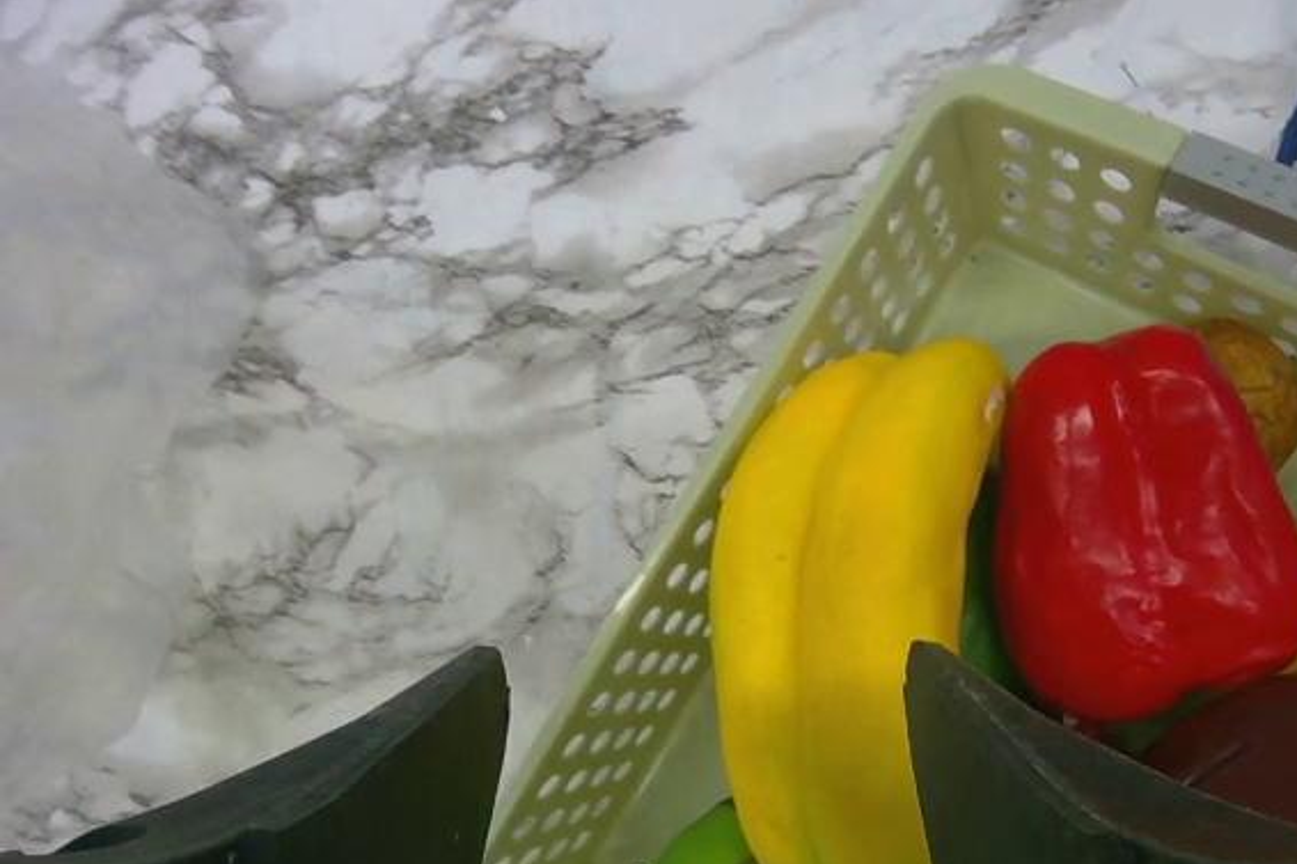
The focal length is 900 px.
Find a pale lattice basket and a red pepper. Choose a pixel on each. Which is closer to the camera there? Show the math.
Pale lattice basket: at (665, 661), depth ≈ 28.8 cm
Red pepper: at (1135, 535), depth ≈ 19.5 cm
Depths: 19.5 < 28.8
Closer: red pepper
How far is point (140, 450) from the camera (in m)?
0.43
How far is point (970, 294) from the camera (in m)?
0.31
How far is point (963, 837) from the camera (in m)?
0.11
